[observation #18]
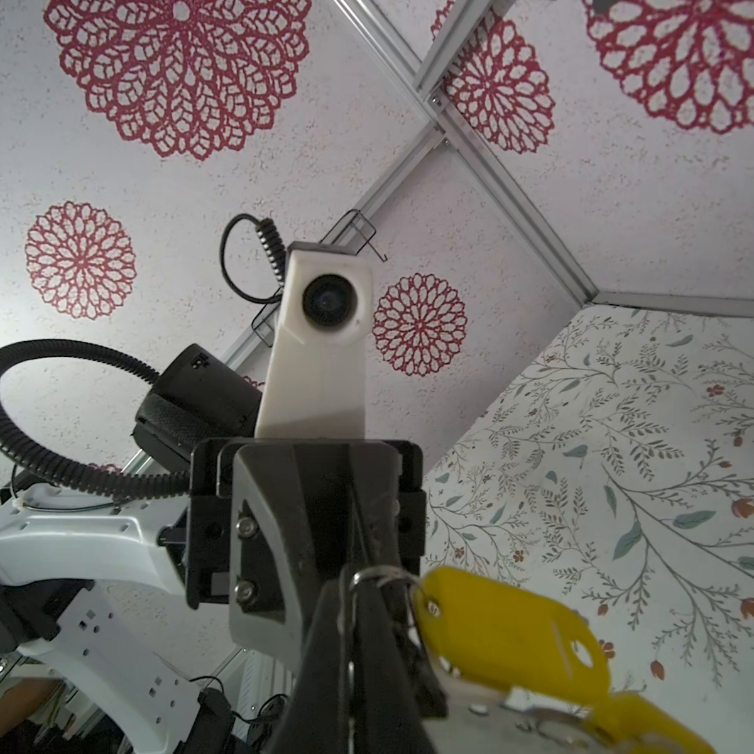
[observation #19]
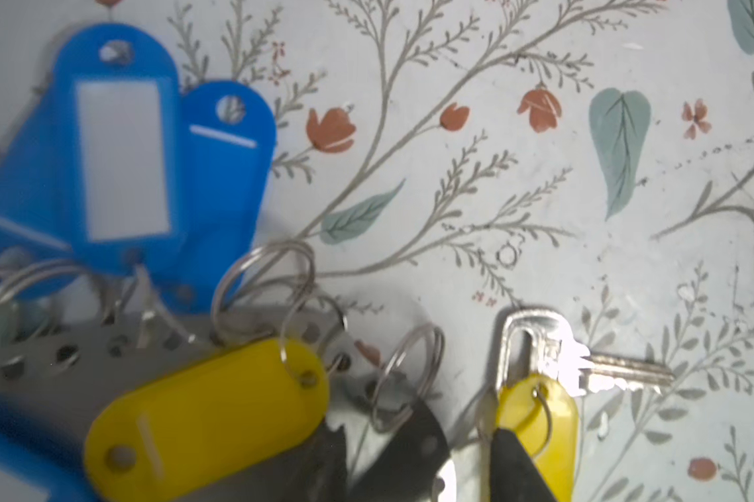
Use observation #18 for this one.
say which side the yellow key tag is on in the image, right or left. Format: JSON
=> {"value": "right"}
